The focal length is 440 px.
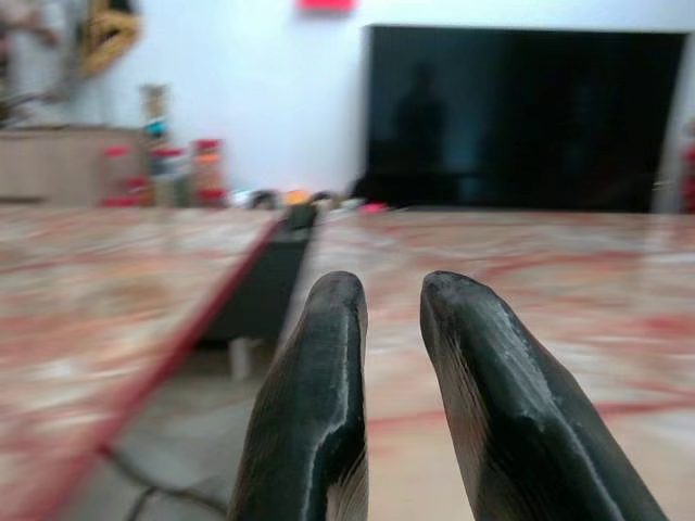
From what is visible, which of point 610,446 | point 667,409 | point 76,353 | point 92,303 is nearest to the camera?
point 610,446

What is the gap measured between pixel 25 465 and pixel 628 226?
0.97 m

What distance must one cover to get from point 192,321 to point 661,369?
1.244 feet

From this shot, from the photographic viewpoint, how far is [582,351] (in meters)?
0.34

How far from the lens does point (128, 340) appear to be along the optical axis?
36.7 cm

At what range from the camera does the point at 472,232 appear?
2.574 feet

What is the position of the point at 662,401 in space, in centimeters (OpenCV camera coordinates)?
(19.9, 9.2, 27.9)

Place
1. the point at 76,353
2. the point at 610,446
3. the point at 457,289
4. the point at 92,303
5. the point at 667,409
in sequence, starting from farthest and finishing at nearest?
the point at 92,303, the point at 76,353, the point at 667,409, the point at 457,289, the point at 610,446

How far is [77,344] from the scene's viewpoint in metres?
0.36

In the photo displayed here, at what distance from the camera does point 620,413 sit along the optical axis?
0.876 feet

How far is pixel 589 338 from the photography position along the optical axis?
0.36 m

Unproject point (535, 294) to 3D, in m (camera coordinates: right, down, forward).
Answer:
(0.193, 0.040, 0.452)

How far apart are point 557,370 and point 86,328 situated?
1.380ft

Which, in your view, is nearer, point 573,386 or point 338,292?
point 573,386

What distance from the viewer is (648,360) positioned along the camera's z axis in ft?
1.07

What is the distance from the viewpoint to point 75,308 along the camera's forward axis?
433 millimetres

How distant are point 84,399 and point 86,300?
20.1cm

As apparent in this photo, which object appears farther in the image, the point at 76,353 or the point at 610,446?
the point at 76,353

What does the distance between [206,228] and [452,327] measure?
0.80 metres

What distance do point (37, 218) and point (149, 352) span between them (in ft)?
2.26

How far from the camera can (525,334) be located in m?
0.07

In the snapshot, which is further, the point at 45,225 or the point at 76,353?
the point at 45,225

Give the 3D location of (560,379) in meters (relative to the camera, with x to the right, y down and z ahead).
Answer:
(0.030, 0.017, 0.062)
